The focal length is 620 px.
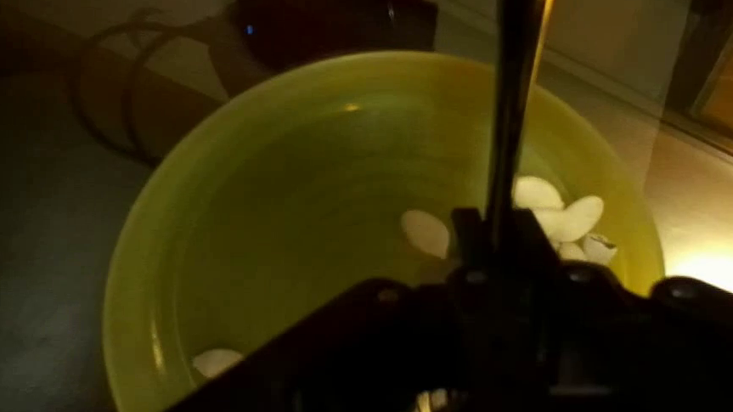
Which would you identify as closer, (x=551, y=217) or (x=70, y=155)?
(x=551, y=217)

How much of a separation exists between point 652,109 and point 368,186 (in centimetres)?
17.1

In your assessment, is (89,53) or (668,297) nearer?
(668,297)

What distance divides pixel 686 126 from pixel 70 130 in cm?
29.4

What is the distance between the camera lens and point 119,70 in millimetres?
275

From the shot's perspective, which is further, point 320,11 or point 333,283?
point 320,11

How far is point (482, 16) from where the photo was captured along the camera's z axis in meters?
0.28

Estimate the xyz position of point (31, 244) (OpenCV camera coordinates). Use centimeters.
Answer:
(-15.1, 1.7, 28.7)

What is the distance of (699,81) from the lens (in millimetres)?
303

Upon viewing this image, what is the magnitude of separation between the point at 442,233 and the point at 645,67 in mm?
154

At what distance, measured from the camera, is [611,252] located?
207 mm

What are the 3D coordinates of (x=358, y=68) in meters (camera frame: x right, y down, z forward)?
(-0.002, -0.044, 0.199)

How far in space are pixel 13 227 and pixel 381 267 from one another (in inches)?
6.92

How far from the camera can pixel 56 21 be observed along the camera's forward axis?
0.27 metres

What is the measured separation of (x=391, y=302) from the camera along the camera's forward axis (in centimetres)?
11.8

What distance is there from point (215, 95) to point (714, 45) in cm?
24.1

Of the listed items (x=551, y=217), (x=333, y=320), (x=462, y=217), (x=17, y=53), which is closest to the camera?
(x=333, y=320)

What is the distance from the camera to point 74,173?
284 mm

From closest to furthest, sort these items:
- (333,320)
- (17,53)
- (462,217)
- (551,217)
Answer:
1. (333,320)
2. (462,217)
3. (551,217)
4. (17,53)

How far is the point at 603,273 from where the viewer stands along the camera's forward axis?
130 mm

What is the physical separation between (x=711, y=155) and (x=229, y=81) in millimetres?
242

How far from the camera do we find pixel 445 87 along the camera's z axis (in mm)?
201

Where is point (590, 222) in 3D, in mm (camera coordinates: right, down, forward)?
(76, 6, 209)
